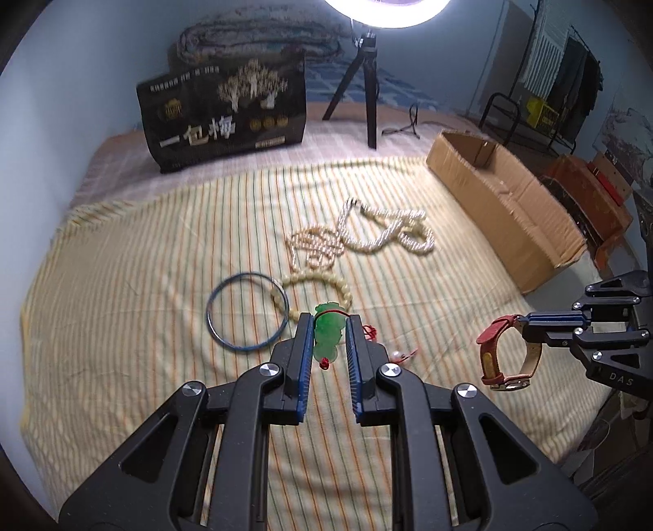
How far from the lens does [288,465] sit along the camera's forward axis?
13.3 centimetres

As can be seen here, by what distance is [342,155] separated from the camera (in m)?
0.358

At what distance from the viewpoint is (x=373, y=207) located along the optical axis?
0.965 feet

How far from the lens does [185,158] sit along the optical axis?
11.98 inches

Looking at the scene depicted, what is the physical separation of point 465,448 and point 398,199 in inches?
11.73

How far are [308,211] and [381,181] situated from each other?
0.384 ft

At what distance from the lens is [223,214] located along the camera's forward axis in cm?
26.0

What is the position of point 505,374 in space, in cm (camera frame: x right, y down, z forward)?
(17.5, 11.4, 18.0)

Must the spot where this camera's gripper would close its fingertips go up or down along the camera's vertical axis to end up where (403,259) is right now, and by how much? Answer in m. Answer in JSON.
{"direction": "up", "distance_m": 0.034}

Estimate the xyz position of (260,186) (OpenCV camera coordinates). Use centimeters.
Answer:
(-8.2, -8.8, 29.4)

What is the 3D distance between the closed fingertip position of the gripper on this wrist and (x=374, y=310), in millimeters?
94

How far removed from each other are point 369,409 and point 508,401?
0.683 ft

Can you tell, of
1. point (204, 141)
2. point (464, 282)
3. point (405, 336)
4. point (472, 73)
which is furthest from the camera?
point (472, 73)

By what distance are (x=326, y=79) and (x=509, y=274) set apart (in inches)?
33.26

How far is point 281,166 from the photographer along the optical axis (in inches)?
12.86

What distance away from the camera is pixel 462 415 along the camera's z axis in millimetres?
55

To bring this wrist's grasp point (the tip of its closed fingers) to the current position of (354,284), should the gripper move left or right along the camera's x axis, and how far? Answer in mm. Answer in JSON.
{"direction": "right", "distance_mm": 26}

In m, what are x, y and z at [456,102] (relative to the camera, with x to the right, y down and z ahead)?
(1.122, -1.352, 1.670)

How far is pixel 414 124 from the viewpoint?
19.23 inches

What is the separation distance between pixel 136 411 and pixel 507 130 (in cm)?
281.6

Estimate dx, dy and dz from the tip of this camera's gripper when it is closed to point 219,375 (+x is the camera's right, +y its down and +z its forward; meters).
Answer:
(-0.082, 0.055, 0.035)

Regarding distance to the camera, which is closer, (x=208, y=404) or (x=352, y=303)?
(x=208, y=404)

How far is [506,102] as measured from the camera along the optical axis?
1.424 meters

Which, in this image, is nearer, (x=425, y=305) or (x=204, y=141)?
(x=425, y=305)

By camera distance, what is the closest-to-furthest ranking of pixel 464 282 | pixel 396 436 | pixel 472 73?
pixel 396 436 → pixel 464 282 → pixel 472 73

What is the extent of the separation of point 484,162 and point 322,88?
1.753ft
